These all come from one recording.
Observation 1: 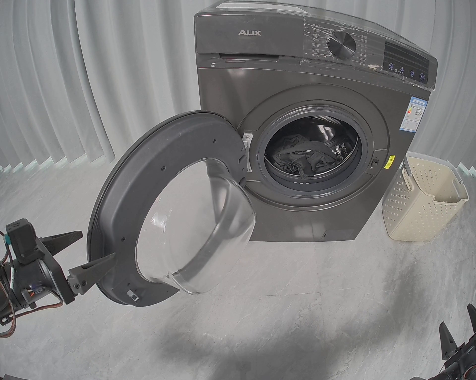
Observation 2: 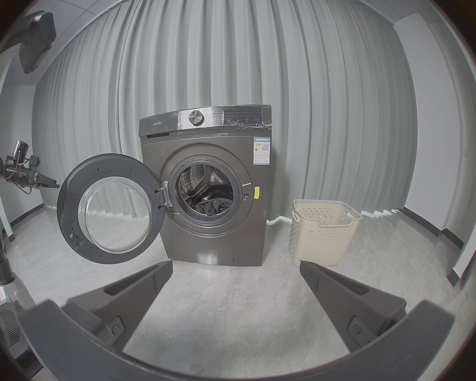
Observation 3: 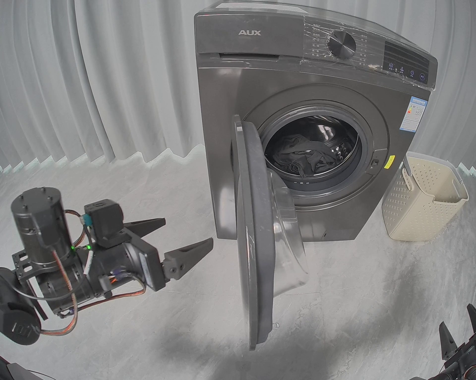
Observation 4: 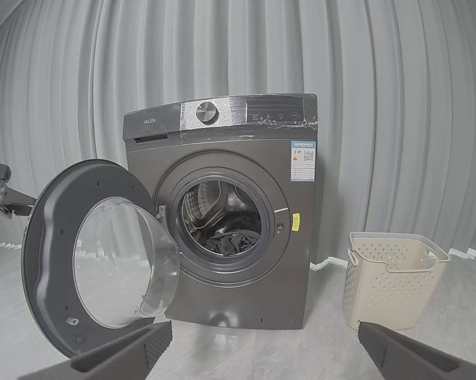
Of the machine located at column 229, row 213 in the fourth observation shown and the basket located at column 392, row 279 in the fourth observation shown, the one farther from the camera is the machine.
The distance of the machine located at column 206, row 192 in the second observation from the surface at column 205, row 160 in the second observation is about 38 cm.
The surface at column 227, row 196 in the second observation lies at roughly 85 cm from the camera.
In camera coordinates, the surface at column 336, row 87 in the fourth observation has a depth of 94 cm.
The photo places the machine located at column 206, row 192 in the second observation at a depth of 90 cm.
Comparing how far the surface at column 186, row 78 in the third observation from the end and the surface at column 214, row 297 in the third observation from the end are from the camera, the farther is the surface at column 186, row 78 in the third observation from the end.
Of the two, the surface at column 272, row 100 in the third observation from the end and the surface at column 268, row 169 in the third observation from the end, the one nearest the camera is the surface at column 268, row 169 in the third observation from the end.
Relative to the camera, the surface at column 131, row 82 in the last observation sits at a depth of 112 cm.
